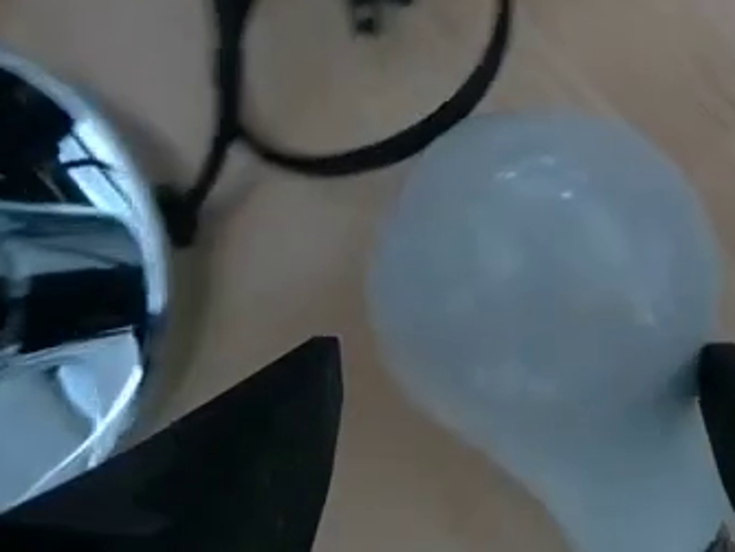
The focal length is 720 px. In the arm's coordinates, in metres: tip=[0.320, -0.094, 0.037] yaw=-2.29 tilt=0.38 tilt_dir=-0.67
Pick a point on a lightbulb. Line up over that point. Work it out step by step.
Lightbulb: at (551, 330)
Where the gripper would land: (524, 358)
Offset right in the picture: about 0.004 m
Offset up in the picture: about 0.005 m
Picture right, in the arm's axes = (cos(yaw), sin(yaw)) = (cos(-2.29), sin(-2.29)) = (-0.659, -0.752)
Picture up, in the arm's axes = (-sin(yaw), cos(yaw)) = (0.752, -0.659)
Move = offset right * picture right + offset up * picture up = 0.004 * (-0.659, -0.752) + 0.005 * (0.752, -0.659) = (0.001, -0.006) m
Target = tip + move = (0.320, -0.094) + (0.001, -0.006) = (0.321, -0.100) m
Length of the move = sqrt(0.001^2 + (-0.006)^2) = 0.006 m
Lined up to begin with (within 0.02 m)? 0.006 < 0.02, so yes
